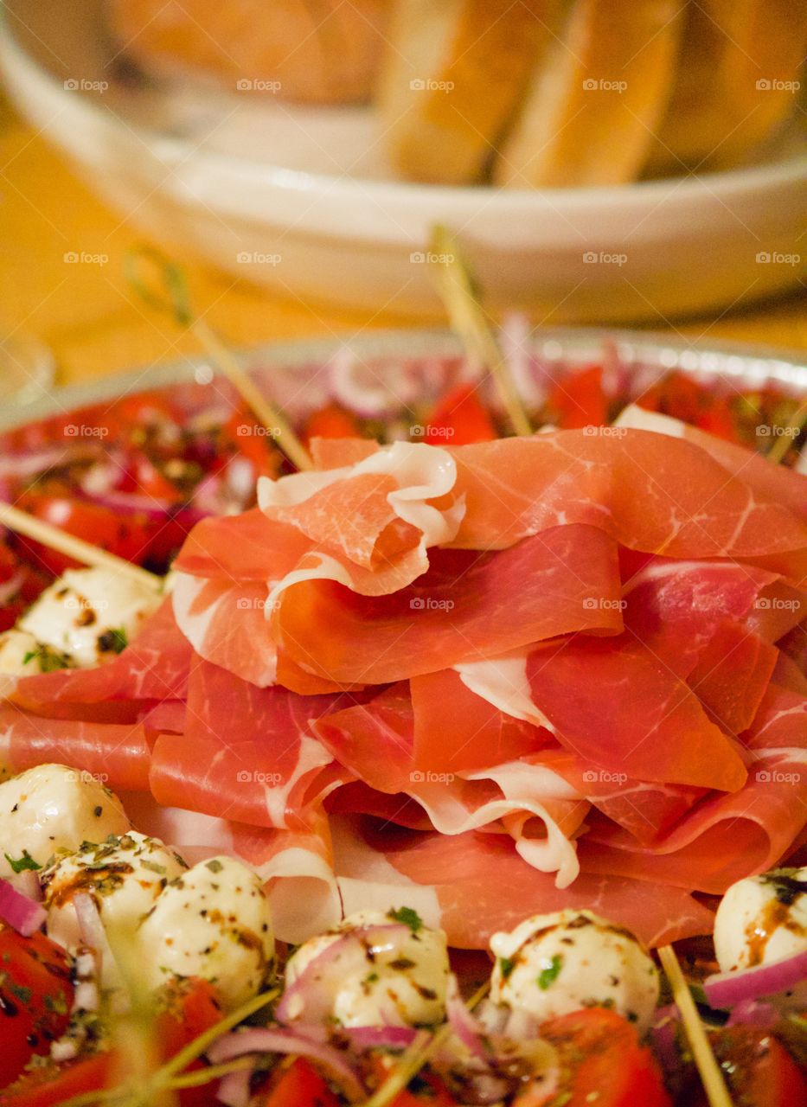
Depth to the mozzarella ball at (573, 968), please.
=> About 22.3 cm.
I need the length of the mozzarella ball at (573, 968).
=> About 2.3 cm.
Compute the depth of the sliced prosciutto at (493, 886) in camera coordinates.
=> About 25.7 cm.
